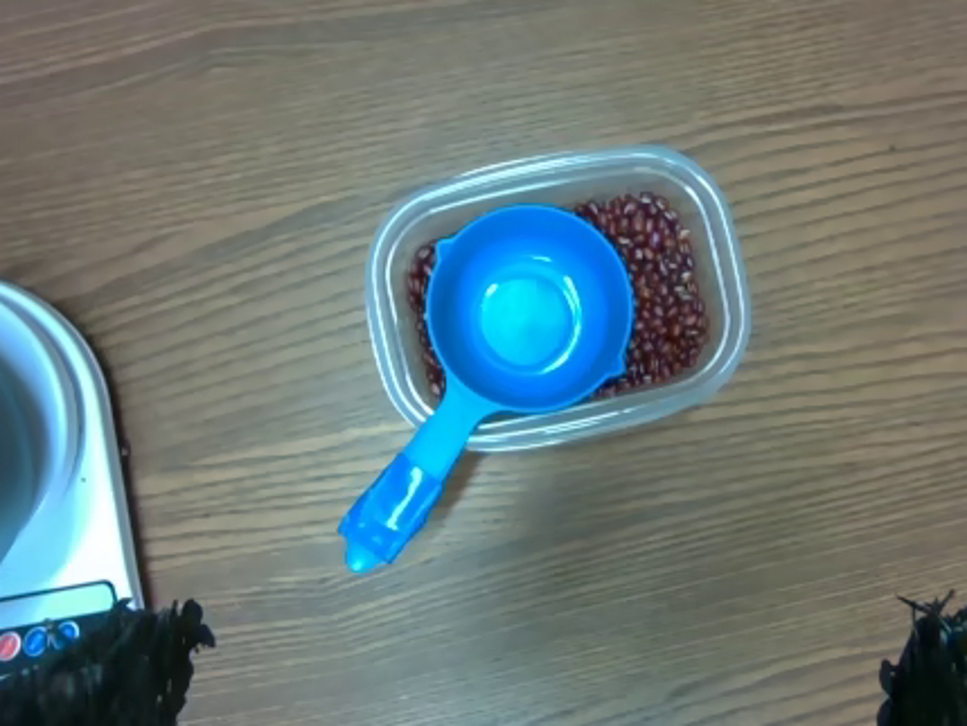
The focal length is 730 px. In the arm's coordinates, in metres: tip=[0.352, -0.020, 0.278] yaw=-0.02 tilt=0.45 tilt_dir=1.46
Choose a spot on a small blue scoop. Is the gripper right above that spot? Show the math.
Small blue scoop: at (533, 298)
Where the gripper would land: (525, 466)
Gap right in the picture: about 0.002 m
Gap up in the picture: about 0.080 m
Picture right, in the arm's axes = (cos(yaw), sin(yaw)) = (cos(-0.02), sin(-0.02)) = (1.000, -0.020)
Picture up, in the arm's axes = (-sin(yaw), cos(yaw)) = (0.020, 1.000)
Move = gap right * picture right + gap up * picture up = 0.002 * (1.000, -0.020) + 0.080 * (0.020, 1.000) = (0.004, 0.080) m
Goal = tip + move = (0.352, -0.020) + (0.004, 0.080) = (0.356, 0.060) m
Length of the move = sqrt(0.004^2 + 0.080^2) = 0.080 m
Lined up (within 0.02 m)? 0.080 >= 0.02, so no
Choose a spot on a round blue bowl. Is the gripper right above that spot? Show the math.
Round blue bowl: at (5, 503)
Where the gripper would land: (525, 466)
Gap right in the picture: about -0.216 m
Gap up in the picture: about -0.011 m
Picture right, in the arm's axes = (cos(yaw), sin(yaw)) = (cos(-0.02), sin(-0.02)) = (1.000, -0.020)
Picture up, in the arm's axes = (-sin(yaw), cos(yaw)) = (0.020, 1.000)
Move = gap right * picture right + gap up * picture up = -0.216 * (1.000, -0.020) + (-0.011) * (0.020, 1.000) = (-0.216, -0.007) m
Goal = tip + move = (0.352, -0.020) + (-0.216, -0.007) = (0.136, -0.027) m
Length of the move = sqrt((-0.216)^2 + (-0.007)^2) = 0.216 m
Lined up (within 0.02 m)? 0.216 >= 0.02, so no
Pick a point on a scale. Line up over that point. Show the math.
Scale: at (66, 573)
Where the gripper would land: (525, 466)
Gap right in the picture: about -0.224 m
Gap up in the picture: about -0.052 m
Picture right, in the arm's axes = (cos(yaw), sin(yaw)) = (cos(-0.02), sin(-0.02)) = (1.000, -0.020)
Picture up, in the arm's axes = (-sin(yaw), cos(yaw)) = (0.020, 1.000)
Move = gap right * picture right + gap up * picture up = -0.224 * (1.000, -0.020) + (-0.052) * (0.020, 1.000) = (-0.225, -0.048) m
Goal = tip + move = (0.352, -0.020) + (-0.225, -0.048) = (0.127, -0.068) m
Length of the move = sqrt((-0.225)^2 + (-0.048)^2) = 0.230 m
Lined up already (within 0.02 m)? 0.230 >= 0.02, so no
